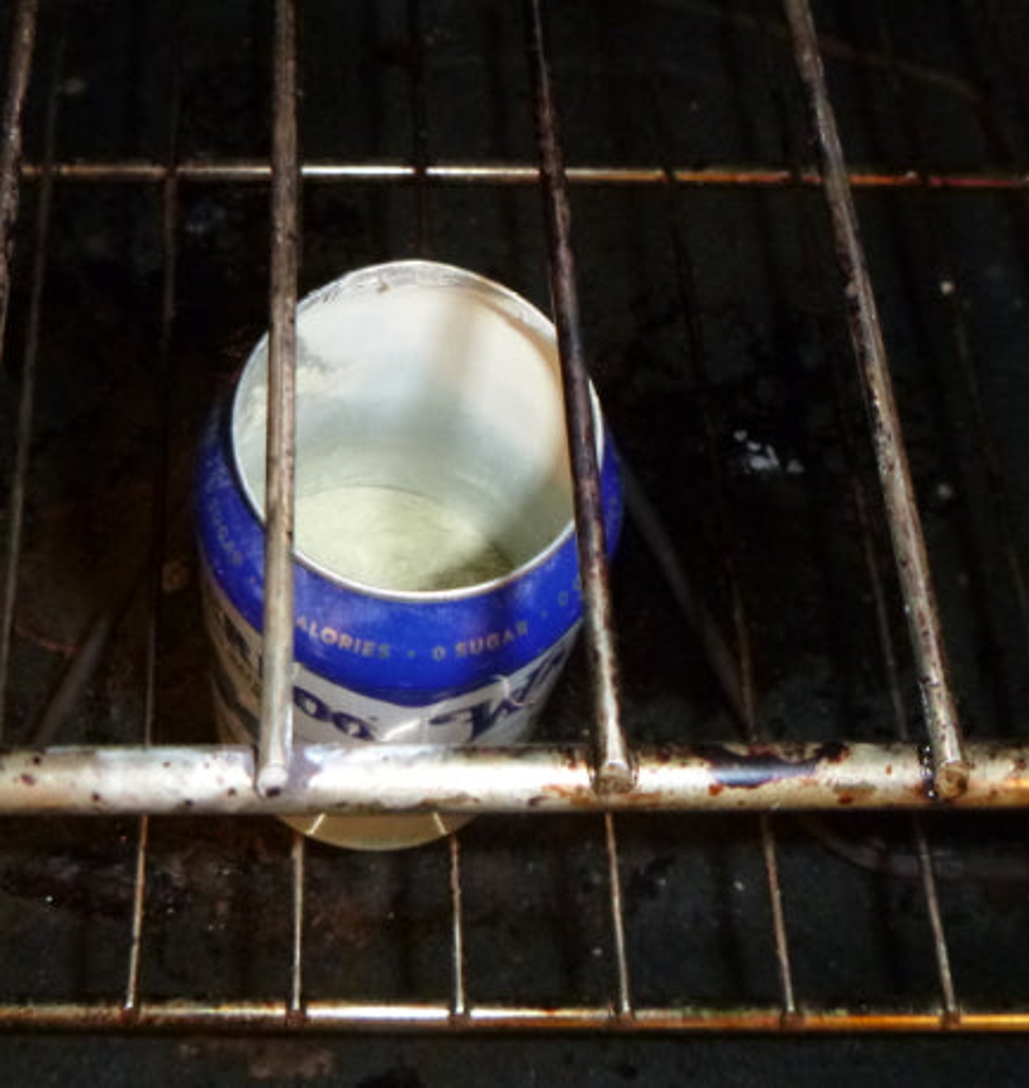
Q: How far is pixel (x=485, y=792) from me, looking through this camera? I need it in centimetres.
A: 24.0
Q: How far is the can's cut rim from me, looking through this camera? I need it in centimetres.
A: 31.3
Q: How far is pixel (x=516, y=507) from me, looking through this camera? I need it in centimetres.
A: 35.5
